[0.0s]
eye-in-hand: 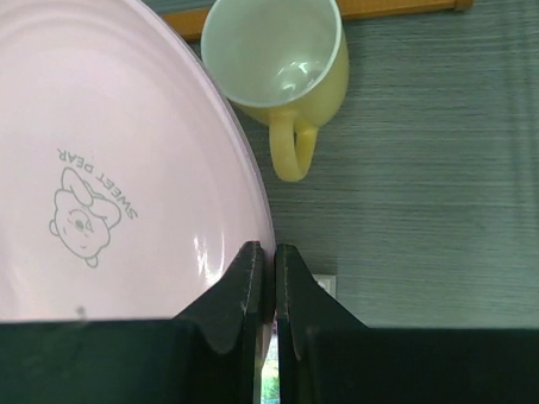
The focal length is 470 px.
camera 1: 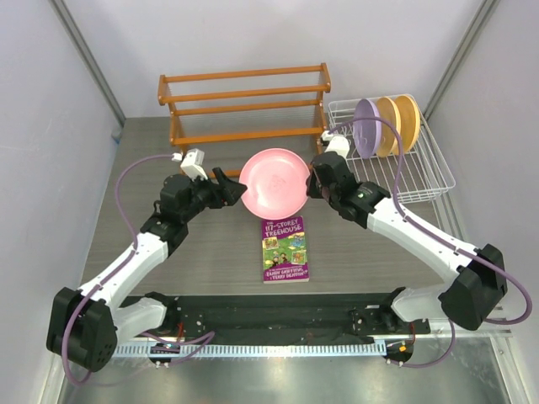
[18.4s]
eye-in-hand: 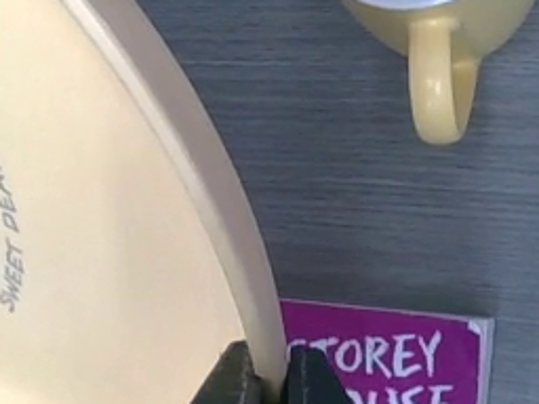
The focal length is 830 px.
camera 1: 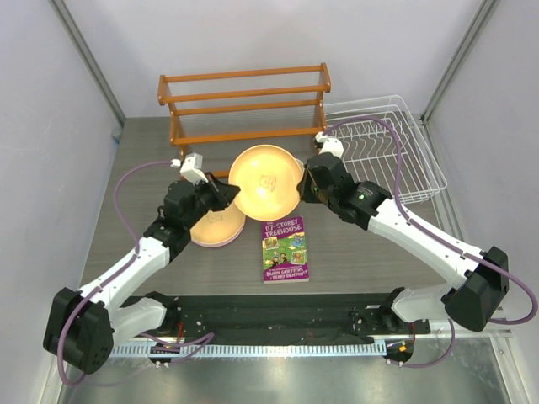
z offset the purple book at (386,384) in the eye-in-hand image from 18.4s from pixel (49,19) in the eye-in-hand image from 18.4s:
19cm
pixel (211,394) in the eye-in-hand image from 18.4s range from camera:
11cm
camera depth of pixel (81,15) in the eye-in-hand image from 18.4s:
10cm
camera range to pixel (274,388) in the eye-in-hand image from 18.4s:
13cm
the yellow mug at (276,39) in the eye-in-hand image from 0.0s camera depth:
31cm
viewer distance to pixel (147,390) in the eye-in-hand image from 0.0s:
4cm
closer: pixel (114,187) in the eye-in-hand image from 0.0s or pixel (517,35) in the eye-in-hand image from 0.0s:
pixel (114,187) in the eye-in-hand image from 0.0s
